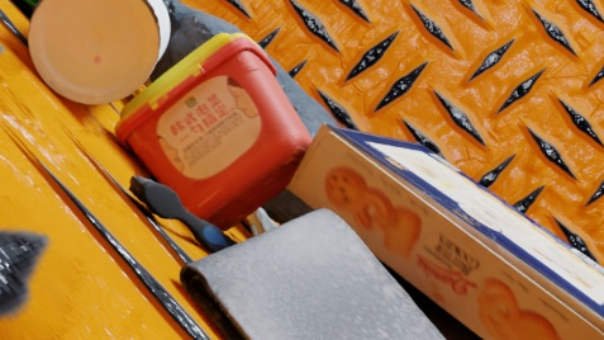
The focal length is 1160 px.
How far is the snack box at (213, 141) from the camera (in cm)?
63.9
